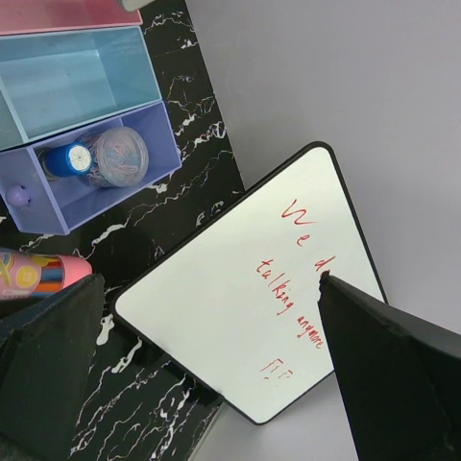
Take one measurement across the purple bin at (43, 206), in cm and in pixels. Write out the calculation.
True size ~ 18.4 cm
Edge pixels: (4, 202), (177, 147)
Size in pixels = sqrt((177 - 4)**2 + (202 - 147)**2) = 182 px
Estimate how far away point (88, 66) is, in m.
0.403
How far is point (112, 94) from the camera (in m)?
0.427
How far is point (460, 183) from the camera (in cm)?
47.3
